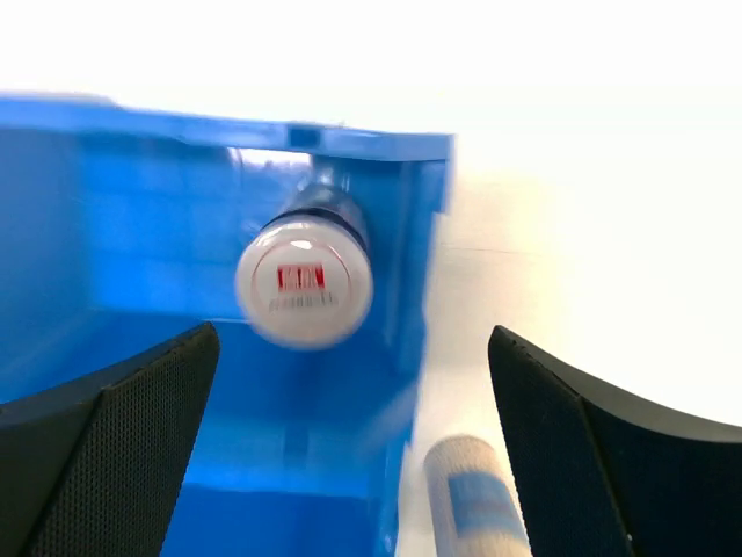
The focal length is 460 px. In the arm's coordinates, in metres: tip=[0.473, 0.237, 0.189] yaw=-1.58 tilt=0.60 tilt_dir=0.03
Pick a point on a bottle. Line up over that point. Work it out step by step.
Bottle: at (305, 283)
Spot straight below the gripper: (363, 272)
Error right in the picture ≈ -0.028 m
Error up in the picture ≈ -0.006 m
Picture right, in the arm's axes = (cos(yaw), sin(yaw)) = (cos(-1.58), sin(-1.58)) = (-0.009, -1.000)
Picture up, in the arm's axes = (-sin(yaw), cos(yaw)) = (1.000, -0.009)
Move = error right × picture right + error up × picture up = -0.028 × (-0.009, -1.000) + (-0.006) × (1.000, -0.009) = (-0.006, 0.028) m
Goal = tip + move = (0.473, 0.237) + (-0.006, 0.028) = (0.467, 0.265) m
Length of the move = √((-0.006)² + 0.028²) = 0.029 m
Lined up to begin with (within 0.02 m)? 0.029 ≥ 0.02, so no
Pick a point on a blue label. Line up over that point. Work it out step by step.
Blue label: at (482, 505)
Spot straight below the gripper: (363, 272)
Error right in the picture ≈ 0.079 m
Error up in the picture ≈ -0.163 m
Picture right, in the arm's axes = (cos(yaw), sin(yaw)) = (cos(-1.58), sin(-1.58)) = (-0.009, -1.000)
Picture up, in the arm's axes = (-sin(yaw), cos(yaw)) = (1.000, -0.009)
Move = error right × picture right + error up × picture up = 0.079 × (-0.009, -1.000) + (-0.163) × (1.000, -0.009) = (-0.164, -0.078) m
Goal = tip + move = (0.473, 0.237) + (-0.164, -0.078) = (0.309, 0.159) m
Length of the move = √((-0.164)² + (-0.078)²) = 0.182 m
Lined up to begin with (within 0.02 m)? 0.182 ≥ 0.02, so no
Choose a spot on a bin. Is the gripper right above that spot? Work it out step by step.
Bin: at (132, 209)
Spot straight below the gripper: (363, 272)
Error right in the picture ≈ -0.164 m
Error up in the picture ≈ 0.016 m
Picture right, in the arm's axes = (cos(yaw), sin(yaw)) = (cos(-1.58), sin(-1.58)) = (-0.009, -1.000)
Picture up, in the arm's axes = (-sin(yaw), cos(yaw)) = (1.000, -0.009)
Move = error right × picture right + error up × picture up = -0.164 × (-0.009, -1.000) + 0.016 × (1.000, -0.009) = (0.017, 0.164) m
Goal = tip + move = (0.473, 0.237) + (0.017, 0.164) = (0.490, 0.401) m
Length of the move = √(0.017² + 0.164²) = 0.165 m
Lined up (within 0.02 m)? 0.165 ≥ 0.02, so no
